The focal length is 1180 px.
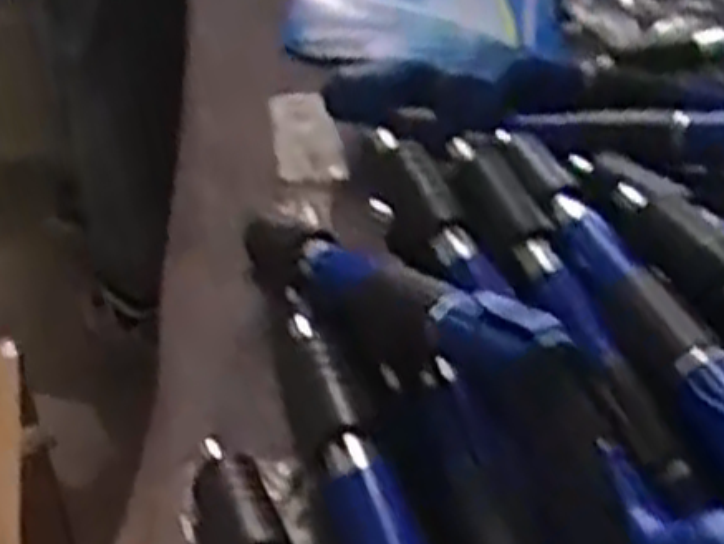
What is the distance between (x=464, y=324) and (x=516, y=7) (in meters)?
0.474

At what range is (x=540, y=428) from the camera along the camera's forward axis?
1.713 feet

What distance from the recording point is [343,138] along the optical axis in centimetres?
80.9

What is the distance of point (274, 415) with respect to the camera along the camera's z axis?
25.85 inches

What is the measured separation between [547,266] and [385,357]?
0.331 ft

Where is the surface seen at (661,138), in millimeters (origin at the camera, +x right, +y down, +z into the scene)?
(173, -77, 688)

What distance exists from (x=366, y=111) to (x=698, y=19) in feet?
0.864

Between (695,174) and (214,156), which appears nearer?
(695,174)

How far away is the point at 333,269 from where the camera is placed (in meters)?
0.652

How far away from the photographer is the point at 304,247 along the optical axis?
665mm

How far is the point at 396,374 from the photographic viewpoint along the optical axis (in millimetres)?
635

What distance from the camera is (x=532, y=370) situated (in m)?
0.504

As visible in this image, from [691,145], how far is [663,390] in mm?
184

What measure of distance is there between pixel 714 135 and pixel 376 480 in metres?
0.287

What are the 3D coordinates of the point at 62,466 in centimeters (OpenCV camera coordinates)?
(-44.4, 28.8, 175.3)

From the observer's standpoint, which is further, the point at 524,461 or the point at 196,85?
the point at 196,85

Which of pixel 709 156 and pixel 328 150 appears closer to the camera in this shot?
pixel 709 156

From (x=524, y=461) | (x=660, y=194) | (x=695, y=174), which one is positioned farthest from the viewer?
(x=695, y=174)

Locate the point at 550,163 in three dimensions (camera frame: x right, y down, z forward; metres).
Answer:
(0.113, -0.065, 0.711)

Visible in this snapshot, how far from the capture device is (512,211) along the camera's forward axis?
2.121ft

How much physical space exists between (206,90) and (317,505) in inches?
14.36

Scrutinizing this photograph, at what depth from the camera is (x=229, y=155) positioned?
33.59 inches

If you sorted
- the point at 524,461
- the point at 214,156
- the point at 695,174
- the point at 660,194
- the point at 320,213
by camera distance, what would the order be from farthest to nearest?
the point at 214,156 → the point at 320,213 → the point at 695,174 → the point at 660,194 → the point at 524,461
